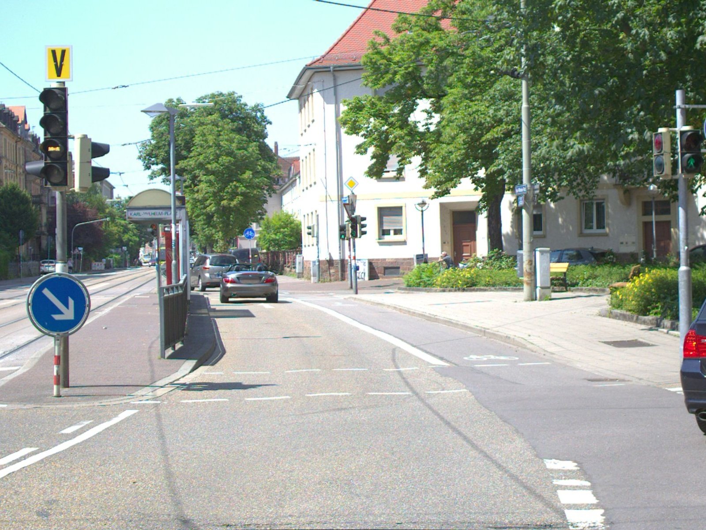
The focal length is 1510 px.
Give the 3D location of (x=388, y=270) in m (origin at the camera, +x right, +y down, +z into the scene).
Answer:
(1.69, 0.25, 71.72)

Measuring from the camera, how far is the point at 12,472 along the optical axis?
10732 mm

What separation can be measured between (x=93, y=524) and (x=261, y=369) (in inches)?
474

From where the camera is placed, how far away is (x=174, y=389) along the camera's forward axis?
17.1m

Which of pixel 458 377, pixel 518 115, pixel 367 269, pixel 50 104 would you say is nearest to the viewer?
pixel 50 104

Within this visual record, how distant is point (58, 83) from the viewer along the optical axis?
16654 millimetres

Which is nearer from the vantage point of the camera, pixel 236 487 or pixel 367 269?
pixel 236 487

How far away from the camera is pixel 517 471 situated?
35.0ft

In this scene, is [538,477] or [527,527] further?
[538,477]

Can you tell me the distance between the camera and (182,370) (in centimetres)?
1968

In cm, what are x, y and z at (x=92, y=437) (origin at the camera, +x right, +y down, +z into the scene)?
(-222, 145, 1286)

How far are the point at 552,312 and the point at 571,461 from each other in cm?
2221

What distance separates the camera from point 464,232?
233 feet

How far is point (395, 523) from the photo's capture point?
28.3 feet

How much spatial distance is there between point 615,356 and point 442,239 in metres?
48.6

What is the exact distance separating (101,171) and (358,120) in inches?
1929

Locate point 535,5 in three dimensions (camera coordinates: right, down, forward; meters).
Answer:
(3.05, -4.30, 25.31)

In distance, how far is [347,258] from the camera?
72.2 metres

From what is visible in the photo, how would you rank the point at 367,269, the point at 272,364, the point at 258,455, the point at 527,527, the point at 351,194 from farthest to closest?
the point at 351,194
the point at 367,269
the point at 272,364
the point at 258,455
the point at 527,527

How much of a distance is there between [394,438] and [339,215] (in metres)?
59.9

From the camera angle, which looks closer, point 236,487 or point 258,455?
point 236,487

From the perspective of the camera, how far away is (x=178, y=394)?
53.1 feet

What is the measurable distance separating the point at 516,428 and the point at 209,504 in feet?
14.5
